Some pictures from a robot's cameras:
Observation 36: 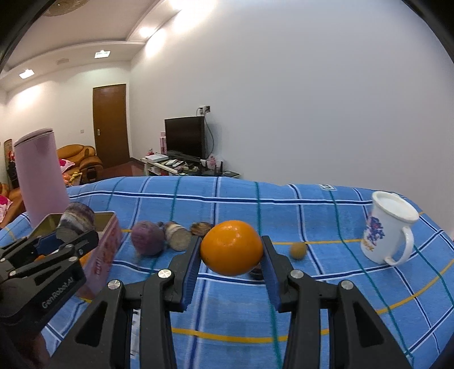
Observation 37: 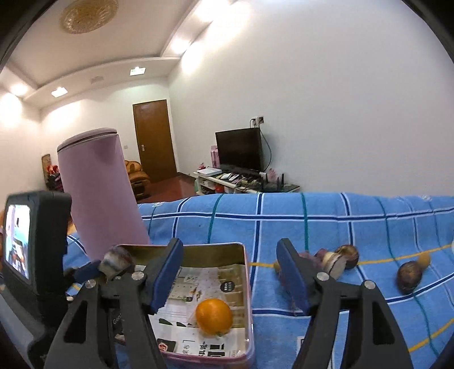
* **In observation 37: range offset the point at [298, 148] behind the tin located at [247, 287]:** 50.0 inches
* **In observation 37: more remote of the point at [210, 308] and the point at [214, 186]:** the point at [214, 186]
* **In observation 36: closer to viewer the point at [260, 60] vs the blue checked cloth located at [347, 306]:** the blue checked cloth located at [347, 306]
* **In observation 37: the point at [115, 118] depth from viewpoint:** 126.5 inches
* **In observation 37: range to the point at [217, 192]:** 86.6 inches
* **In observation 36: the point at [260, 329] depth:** 5.5 inches
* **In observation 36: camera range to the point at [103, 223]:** 10.3 inches
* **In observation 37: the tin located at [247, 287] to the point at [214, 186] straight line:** 82.2 inches
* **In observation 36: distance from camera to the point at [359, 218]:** 11.1 inches
